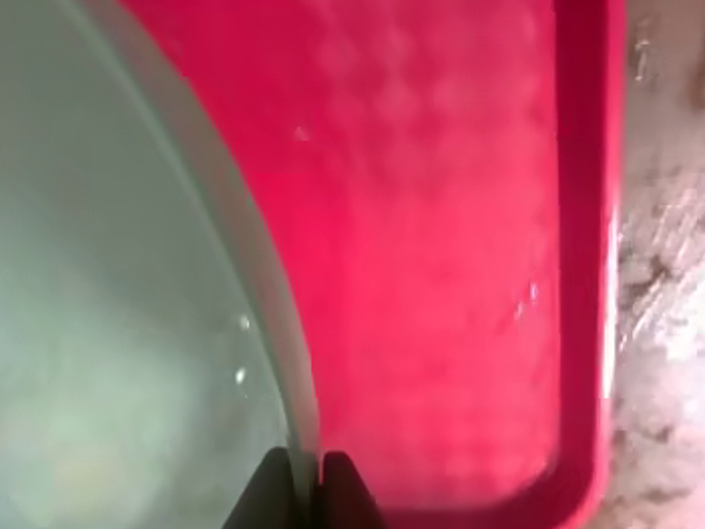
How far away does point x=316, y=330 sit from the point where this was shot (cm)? ~25.0 cm
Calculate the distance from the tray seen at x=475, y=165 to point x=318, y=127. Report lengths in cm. ~5.3 cm
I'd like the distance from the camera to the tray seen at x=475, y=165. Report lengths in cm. ~21.6 cm
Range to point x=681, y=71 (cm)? ~19.8 cm
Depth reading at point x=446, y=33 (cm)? ~19.8 cm
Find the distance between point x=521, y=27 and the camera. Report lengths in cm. ~19.5 cm
